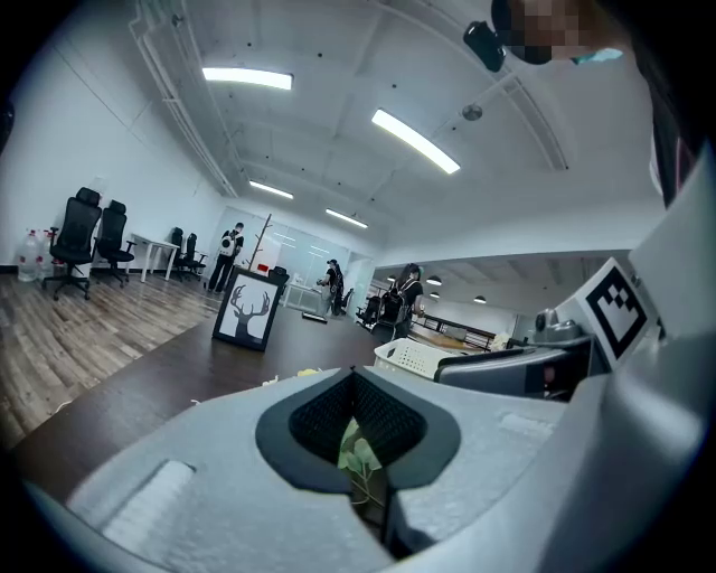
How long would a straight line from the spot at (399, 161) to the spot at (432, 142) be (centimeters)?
166.1 cm
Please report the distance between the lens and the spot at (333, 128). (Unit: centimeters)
251.4 cm
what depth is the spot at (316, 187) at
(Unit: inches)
174.3 in
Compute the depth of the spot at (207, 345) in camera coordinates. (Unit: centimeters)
32.5 cm
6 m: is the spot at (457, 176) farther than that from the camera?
no
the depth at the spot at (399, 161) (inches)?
114.3 in
